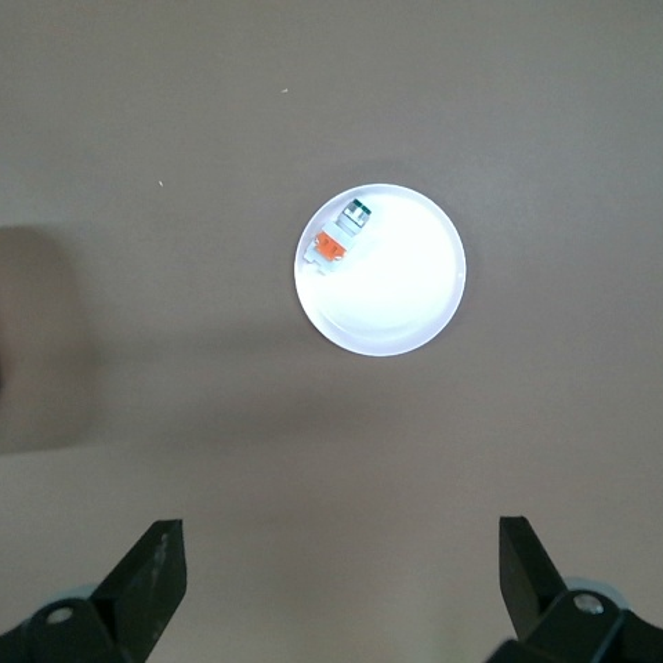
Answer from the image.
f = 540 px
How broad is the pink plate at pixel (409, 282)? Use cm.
18.5 cm

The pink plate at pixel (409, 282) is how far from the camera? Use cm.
59.2 cm

